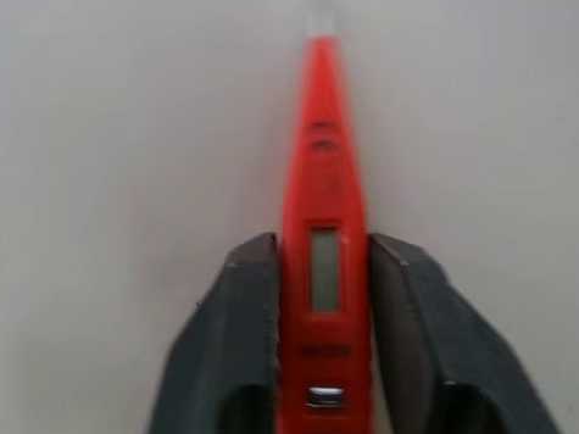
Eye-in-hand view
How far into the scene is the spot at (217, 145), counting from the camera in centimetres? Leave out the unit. 11
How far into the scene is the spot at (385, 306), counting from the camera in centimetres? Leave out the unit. 8
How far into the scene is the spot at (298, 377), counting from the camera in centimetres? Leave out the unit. 8
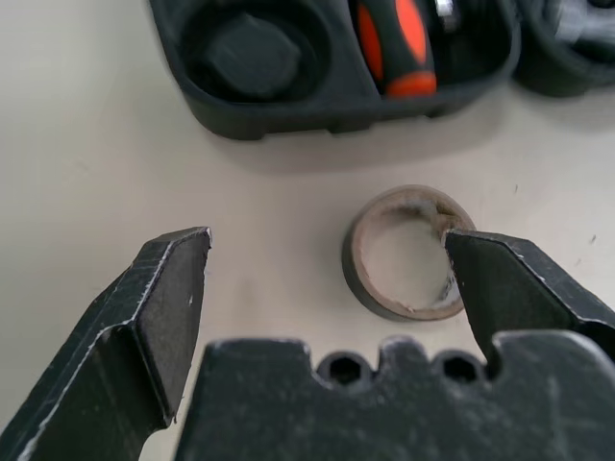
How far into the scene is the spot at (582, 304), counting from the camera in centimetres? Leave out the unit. 6
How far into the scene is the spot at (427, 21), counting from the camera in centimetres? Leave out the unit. 17
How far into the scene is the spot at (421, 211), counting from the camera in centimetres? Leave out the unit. 15
